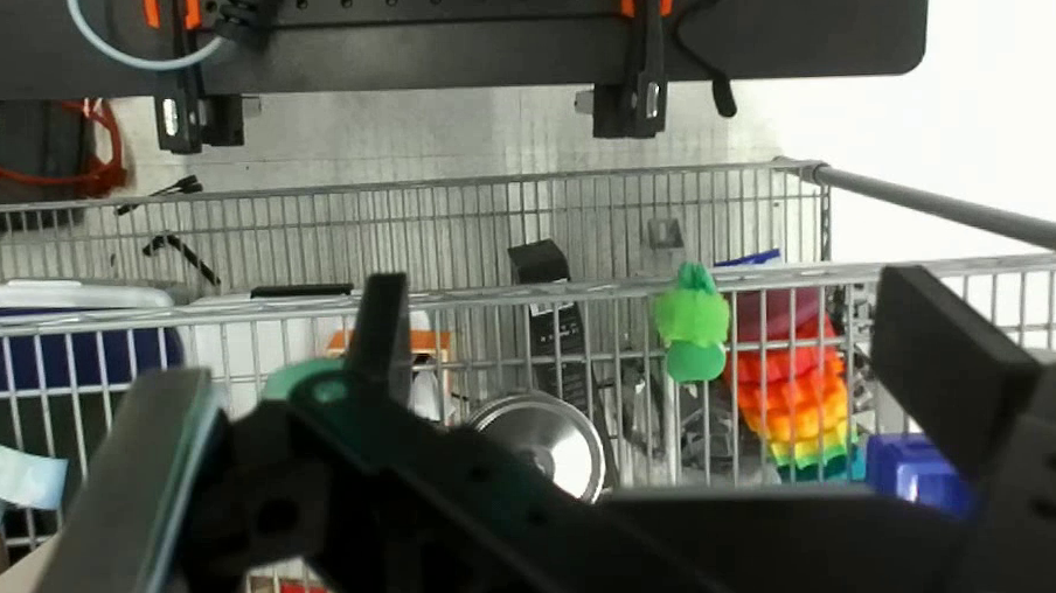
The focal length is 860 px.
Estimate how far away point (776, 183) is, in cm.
123.2
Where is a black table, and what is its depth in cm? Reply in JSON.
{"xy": [445, 53], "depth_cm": 51.3}
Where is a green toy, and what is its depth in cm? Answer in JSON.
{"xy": [692, 321], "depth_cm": 54.1}
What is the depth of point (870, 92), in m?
1.256
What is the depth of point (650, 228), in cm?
120.2
